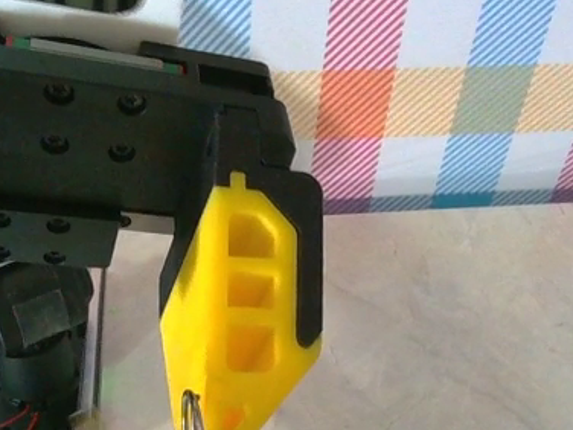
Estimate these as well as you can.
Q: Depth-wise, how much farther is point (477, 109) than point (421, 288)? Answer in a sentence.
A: The depth gap between point (421, 288) and the farther point (477, 109) is 150mm.
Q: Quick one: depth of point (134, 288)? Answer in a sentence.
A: Along the camera's viewing axis, point (134, 288) is 612mm out.
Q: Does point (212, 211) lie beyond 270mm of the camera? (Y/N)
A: N
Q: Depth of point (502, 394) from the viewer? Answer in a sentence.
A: Relative to the camera, point (502, 394) sits at a depth of 532mm.
